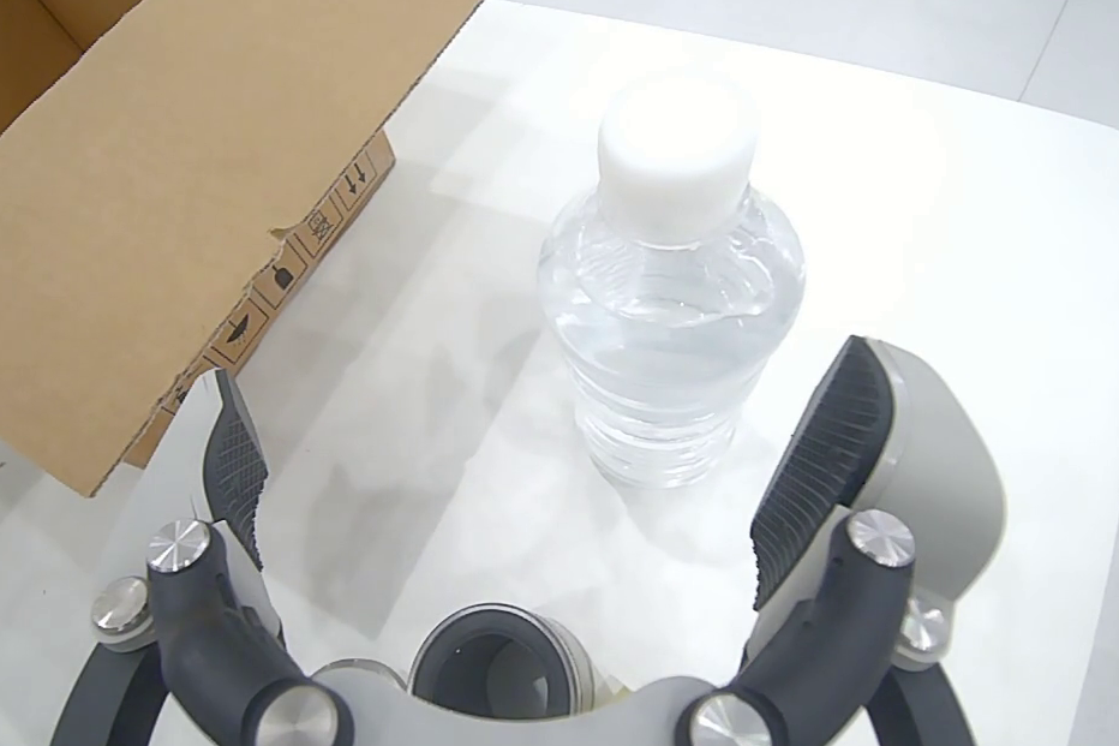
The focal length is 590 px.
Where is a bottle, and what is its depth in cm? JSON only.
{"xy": [671, 276], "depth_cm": 12.4}
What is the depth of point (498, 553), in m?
0.252
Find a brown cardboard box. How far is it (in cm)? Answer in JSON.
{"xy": [69, 127], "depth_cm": 19.2}
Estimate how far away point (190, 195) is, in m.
0.177
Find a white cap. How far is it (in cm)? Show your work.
Location: (677, 136)
Edge pixels: (655, 243), (691, 73)
Size in the image = sqrt((691 - 655)^2 + (243 - 73)^2) = 174 px
Physical size: about 3.3 cm
Depth = focal length * physical size / size in the image = 590 * 3.3 / 174 = 11.2 cm
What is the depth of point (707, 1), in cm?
141.9
